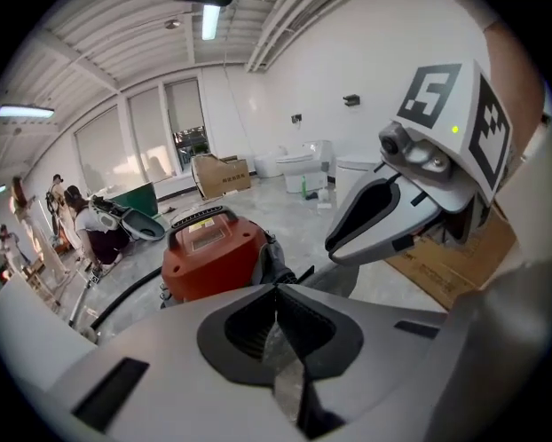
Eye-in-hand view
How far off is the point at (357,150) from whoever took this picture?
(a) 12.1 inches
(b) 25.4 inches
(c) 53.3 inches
(c)

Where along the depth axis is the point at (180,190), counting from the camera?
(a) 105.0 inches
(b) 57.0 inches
(a)

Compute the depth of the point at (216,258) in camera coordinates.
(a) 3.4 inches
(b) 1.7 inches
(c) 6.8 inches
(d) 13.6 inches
(c)

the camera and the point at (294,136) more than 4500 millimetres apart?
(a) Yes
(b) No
(b)

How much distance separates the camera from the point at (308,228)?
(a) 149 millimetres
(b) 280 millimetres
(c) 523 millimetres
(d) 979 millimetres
(d)

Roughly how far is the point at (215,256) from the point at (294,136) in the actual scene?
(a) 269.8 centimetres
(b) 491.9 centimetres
(a)

